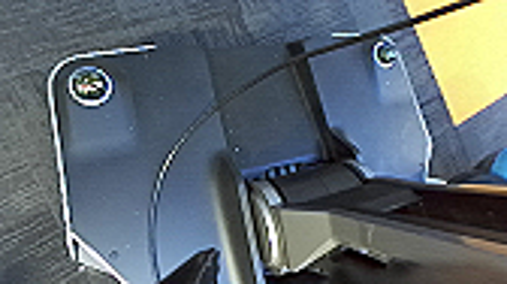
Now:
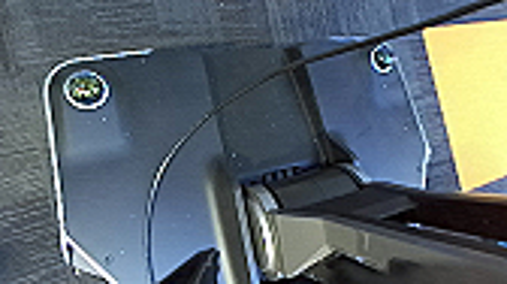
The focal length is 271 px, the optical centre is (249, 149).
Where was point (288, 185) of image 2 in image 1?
[291, 180]
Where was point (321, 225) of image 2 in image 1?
[327, 219]
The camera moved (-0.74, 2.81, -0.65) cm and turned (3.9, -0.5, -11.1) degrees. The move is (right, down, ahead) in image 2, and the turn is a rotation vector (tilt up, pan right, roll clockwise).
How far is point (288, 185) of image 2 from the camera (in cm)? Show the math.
Same point in image 1: (291, 180)
Lens distortion: small
With the camera's turn undone = (291, 180) rotated by (-3.9, 0.5, 11.1) degrees = (285, 207)
Shift in y = 207 − 185 = 22 px
Pixels from centre = 207 − 149 = 58 px
Depth = (focal length × move down − pixels from centre × move ahead) ÷ shift = (271 × 2.81 − 58 × (-0.65)) ÷ 22 = (761.51 − (-37.7)) ÷ 22 = 799.21 ÷ 22 = 36.3 cm
